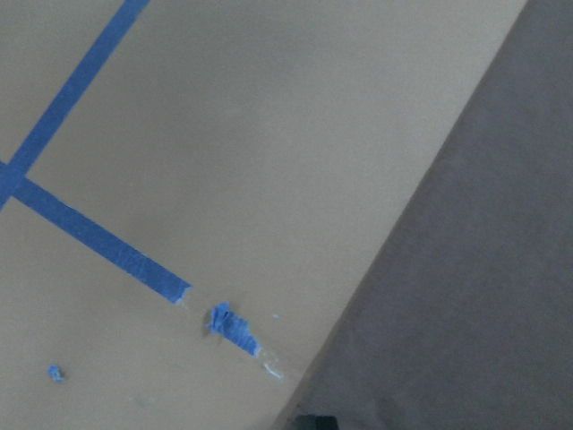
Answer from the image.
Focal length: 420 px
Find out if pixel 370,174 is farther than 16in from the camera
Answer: No.
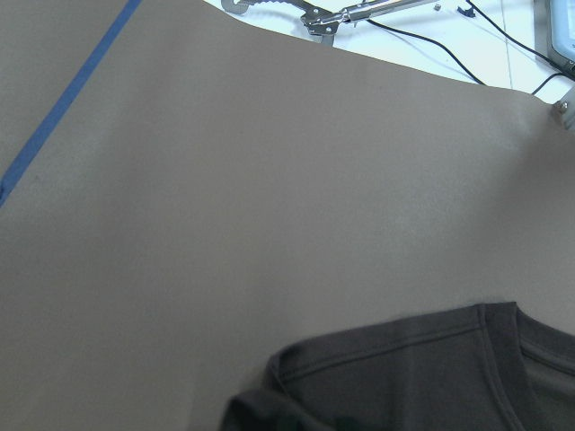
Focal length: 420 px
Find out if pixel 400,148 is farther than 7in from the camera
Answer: Yes.
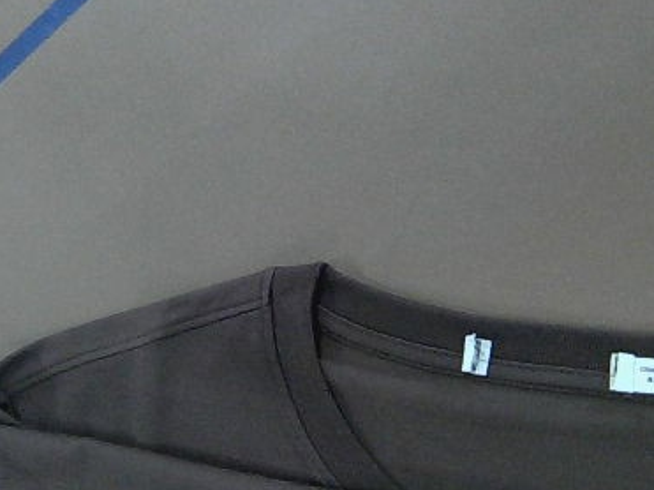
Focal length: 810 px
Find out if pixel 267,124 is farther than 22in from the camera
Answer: No.
